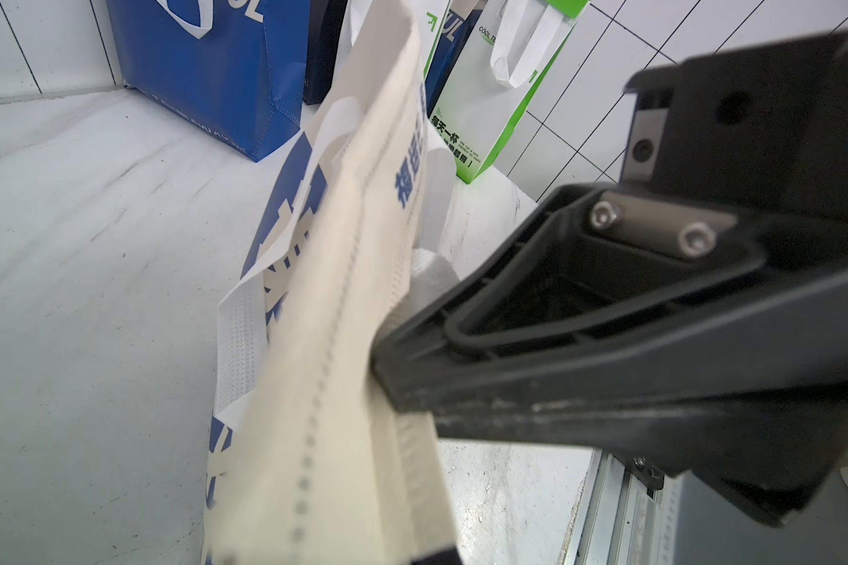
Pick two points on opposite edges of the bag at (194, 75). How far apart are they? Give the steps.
True size ≈ 21.2 cm
Edge pixels: (123, 75), (303, 75)
Size in pixels = 303 - 123 = 180 px
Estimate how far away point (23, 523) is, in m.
0.192
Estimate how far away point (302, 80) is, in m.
0.436
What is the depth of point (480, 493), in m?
0.298
